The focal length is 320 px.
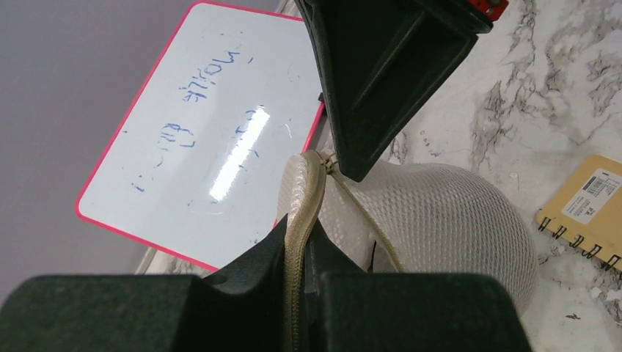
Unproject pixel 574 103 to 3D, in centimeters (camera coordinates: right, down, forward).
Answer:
(25.7, -7.6, 31.0)

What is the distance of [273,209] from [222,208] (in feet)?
0.23

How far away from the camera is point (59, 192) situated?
0.52 meters

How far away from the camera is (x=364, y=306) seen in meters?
0.03

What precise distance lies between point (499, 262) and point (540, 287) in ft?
0.37

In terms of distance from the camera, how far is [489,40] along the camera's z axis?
1.280 ft

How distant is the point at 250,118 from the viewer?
47.4 centimetres

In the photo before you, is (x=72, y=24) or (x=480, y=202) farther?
(x=72, y=24)

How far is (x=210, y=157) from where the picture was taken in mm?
460

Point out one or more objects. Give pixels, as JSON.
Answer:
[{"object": "tan zipper band", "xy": [308, 198]}]

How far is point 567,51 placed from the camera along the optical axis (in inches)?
13.10

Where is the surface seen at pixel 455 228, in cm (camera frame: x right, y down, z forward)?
(8.3, 2.8, 18.6)

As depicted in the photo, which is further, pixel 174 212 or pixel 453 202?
pixel 174 212

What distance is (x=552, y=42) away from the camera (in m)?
0.34

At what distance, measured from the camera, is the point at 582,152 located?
0.953 feet

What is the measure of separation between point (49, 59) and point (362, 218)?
56.3 cm

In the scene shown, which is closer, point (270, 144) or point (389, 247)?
point (389, 247)

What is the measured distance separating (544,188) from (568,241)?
52mm
